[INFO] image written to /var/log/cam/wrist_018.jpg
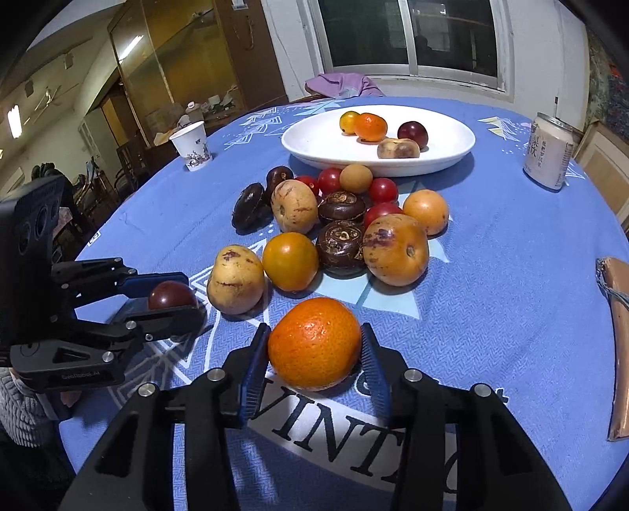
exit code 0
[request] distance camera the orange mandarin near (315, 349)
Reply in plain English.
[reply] 9.4 cm, roughly.
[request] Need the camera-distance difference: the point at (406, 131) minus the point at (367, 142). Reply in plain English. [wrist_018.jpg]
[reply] Roughly -5.3 cm.
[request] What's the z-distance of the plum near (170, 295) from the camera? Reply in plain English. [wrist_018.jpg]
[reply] About 13.9 cm from the camera.
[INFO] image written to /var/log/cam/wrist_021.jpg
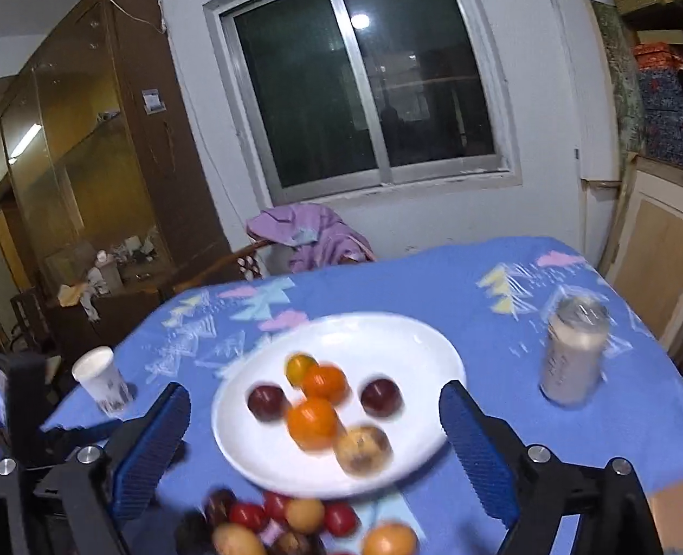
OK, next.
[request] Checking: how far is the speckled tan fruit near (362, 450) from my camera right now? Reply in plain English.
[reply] Close to 23.6 cm.
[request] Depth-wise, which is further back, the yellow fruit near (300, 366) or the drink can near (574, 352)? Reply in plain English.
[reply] I'd go with the yellow fruit.
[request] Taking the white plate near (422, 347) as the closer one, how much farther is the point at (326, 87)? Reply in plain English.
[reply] 97.4 cm.
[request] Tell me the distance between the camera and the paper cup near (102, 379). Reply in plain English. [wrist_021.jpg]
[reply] Approximately 34.9 cm.
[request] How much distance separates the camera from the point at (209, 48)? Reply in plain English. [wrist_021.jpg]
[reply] Its depth is about 117.5 cm.
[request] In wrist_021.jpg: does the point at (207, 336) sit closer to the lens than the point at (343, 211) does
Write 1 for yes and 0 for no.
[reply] 1
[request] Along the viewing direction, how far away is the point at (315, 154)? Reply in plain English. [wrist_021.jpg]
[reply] Around 149.6 cm.
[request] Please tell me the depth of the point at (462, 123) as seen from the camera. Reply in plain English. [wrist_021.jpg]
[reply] Maybe 128.4 cm.
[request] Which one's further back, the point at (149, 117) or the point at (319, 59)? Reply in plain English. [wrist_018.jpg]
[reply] Probably the point at (149, 117).
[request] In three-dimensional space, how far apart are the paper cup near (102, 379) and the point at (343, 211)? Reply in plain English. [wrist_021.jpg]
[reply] Straight line: 122.0 cm.
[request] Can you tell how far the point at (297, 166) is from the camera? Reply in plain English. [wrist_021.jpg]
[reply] Maybe 154.0 cm.
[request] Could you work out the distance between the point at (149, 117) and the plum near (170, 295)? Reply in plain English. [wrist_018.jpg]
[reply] Approximately 208.8 cm.
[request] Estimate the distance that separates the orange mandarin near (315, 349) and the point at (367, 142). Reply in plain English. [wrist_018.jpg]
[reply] Close to 29.8 cm.
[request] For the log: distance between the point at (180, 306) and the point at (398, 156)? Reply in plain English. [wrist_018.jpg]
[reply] It comes to 22.7 cm.
